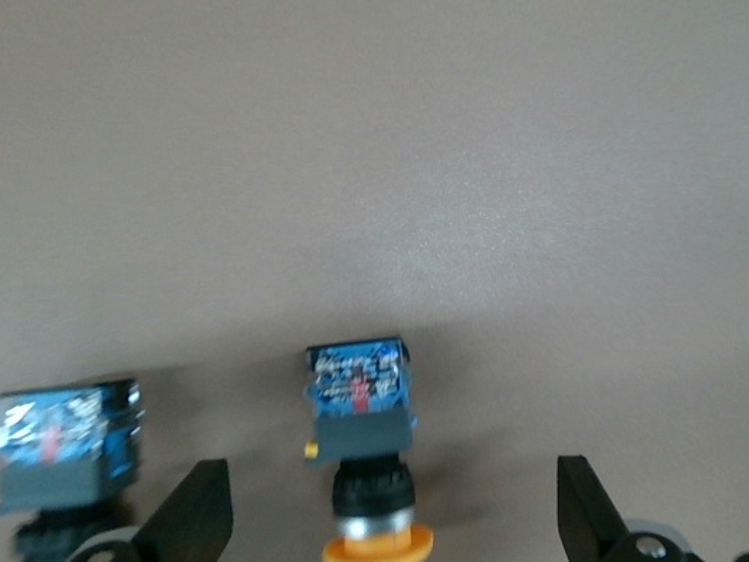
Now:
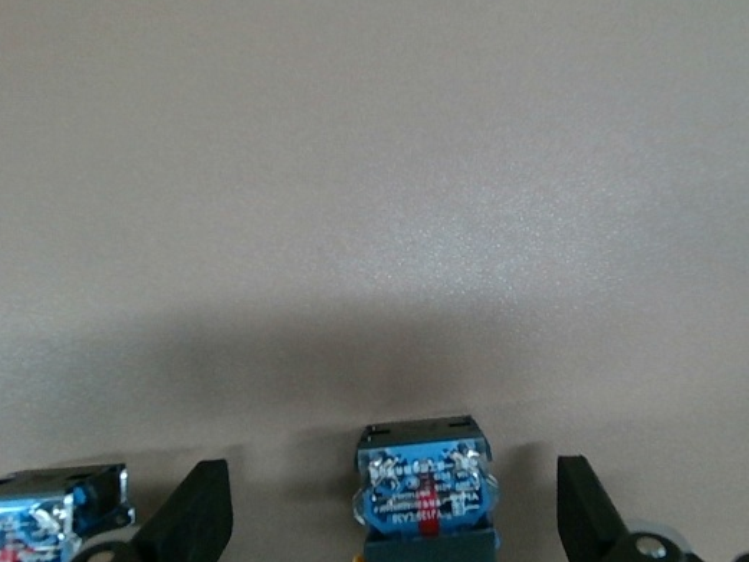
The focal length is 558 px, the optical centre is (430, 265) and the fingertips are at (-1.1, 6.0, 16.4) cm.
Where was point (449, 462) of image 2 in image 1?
[374, 358]
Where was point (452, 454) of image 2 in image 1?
[377, 353]
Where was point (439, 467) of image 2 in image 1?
[367, 362]
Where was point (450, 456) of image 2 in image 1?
[376, 354]
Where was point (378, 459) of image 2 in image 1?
[323, 357]
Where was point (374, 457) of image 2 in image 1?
[320, 356]
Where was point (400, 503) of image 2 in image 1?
[339, 389]
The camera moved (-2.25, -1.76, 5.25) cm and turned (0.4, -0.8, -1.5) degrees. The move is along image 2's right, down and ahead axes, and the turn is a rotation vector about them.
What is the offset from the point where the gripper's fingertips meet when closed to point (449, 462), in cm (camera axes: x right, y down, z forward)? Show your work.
In image 1: (374, 358)
Lens distortion: small
Corrected for the turn = (374, 358) rotated by (-0.4, 0.8, 1.5) degrees = (379, 360)
Parallax in y = 360 - 462 = -102 px
Pixels from centre = 360 - 265 = 95 px
Depth = (focal length * move down - pixels from centre * move ahead) / parallax = (558 * (-1.76) - 95 * 5.25) / (-102) = (-982.08 - 498.75) / (-102) = -1480.83 / (-102) = 14.5 cm
Right of the camera = (x - centre x) * depth / focal length = (449 - 430) * 14.5 / 558 = 0.5 cm
Down from the camera = (y - centre y) * depth / focal length = (462 - 265) * 14.5 / 558 = 5.1 cm
From the fingertips = (right, down, depth) - fingertips = (0.5, 5.1, 14.5) - (-1.1, 6.0, 16.4) = (1.6, -0.9, -1.9) cm
Between the fingers? maybe
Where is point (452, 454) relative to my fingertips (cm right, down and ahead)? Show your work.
In image 1: (377, 353)
Lens distortion: small
Corrected for the turn = (377, 353) rotated by (-0.4, 0.8, 1.5) degrees = (382, 356)
Parallax in y = 356 - 454 = -98 px
Pixels from centre = 356 - 265 = 91 px
Depth = (focal length * move down - pixels from centre * move ahead) / parallax = (558 * (-1.76) - 91 * 5.25) / (-98) = (-982.08 - 477.75) / (-98) = -1459.83 / (-98) = 14.9 cm
Right of the camera = (x - centre x) * depth / focal length = (452 - 430) * 14.9 / 558 = 0.6 cm
Down from the camera = (y - centre y) * depth / focal length = (454 - 265) * 14.9 / 558 = 5.0 cm
From the fingertips = (right, down, depth) - fingertips = (0.6, 5.0, 14.9) - (-1.1, 6.0, 16.4) = (1.7, -1.0, -1.5) cm
Between the fingers? maybe
